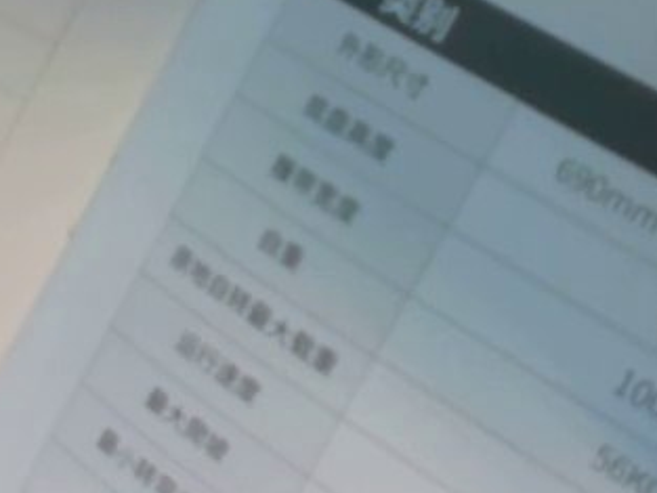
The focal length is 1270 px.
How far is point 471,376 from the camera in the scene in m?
0.127

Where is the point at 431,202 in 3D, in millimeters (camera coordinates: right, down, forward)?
(10, -4, 129)

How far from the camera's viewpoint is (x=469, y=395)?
12.7 centimetres

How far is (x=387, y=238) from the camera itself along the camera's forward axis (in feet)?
0.430

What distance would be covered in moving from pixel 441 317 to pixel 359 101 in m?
0.024

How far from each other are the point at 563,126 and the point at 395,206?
0.019 m

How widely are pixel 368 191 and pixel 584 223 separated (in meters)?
0.023

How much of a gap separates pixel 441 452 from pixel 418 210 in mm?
24

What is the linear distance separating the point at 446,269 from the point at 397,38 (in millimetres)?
25

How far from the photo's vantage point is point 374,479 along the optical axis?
0.428 ft

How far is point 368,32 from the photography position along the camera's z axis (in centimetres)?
13.4

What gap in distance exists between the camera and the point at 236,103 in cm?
14.0

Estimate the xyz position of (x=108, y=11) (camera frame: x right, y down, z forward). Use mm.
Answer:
(-26, -28, 151)

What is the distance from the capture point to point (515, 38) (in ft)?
0.416

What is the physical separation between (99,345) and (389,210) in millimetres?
39

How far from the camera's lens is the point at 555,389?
124 mm

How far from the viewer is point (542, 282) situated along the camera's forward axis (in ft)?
0.408

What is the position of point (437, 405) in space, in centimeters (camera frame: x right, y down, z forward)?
(1.1, 1.6, 12.8)
